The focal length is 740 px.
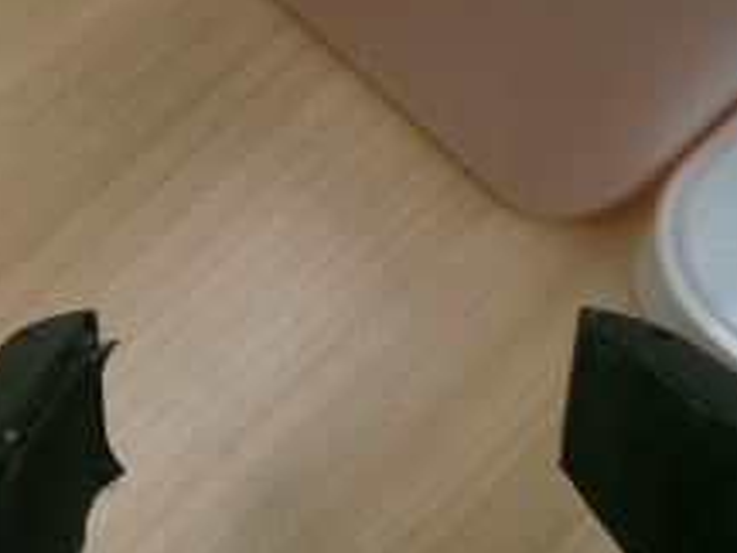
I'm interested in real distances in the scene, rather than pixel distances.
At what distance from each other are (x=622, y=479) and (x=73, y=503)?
0.220ft

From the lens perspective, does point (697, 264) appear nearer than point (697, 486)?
No

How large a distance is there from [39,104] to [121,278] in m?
0.06

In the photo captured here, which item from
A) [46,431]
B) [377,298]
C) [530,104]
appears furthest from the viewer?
[377,298]

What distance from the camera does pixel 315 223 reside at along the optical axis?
7.54 inches

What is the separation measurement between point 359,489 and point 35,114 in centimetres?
13.3

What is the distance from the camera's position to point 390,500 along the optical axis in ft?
0.56

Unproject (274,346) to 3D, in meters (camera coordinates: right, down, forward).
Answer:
(-0.023, 0.017, 0.181)

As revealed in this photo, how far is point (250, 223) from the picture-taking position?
0.625 ft

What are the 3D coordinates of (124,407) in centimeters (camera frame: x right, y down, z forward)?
(-6.0, 3.2, 17.5)

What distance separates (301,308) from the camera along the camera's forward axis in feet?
0.60

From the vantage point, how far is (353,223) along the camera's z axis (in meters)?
0.19

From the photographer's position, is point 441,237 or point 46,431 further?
point 441,237

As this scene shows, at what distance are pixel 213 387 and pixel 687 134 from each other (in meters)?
0.12

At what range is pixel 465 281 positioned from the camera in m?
0.19

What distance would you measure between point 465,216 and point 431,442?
0.188 feet

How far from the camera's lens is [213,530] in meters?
0.17

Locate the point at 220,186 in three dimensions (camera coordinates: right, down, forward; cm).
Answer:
(-3.9, -2.4, 19.3)

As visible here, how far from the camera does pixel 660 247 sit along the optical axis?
0.540 feet

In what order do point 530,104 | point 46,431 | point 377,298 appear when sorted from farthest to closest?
point 377,298, point 530,104, point 46,431

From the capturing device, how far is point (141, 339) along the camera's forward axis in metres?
0.18
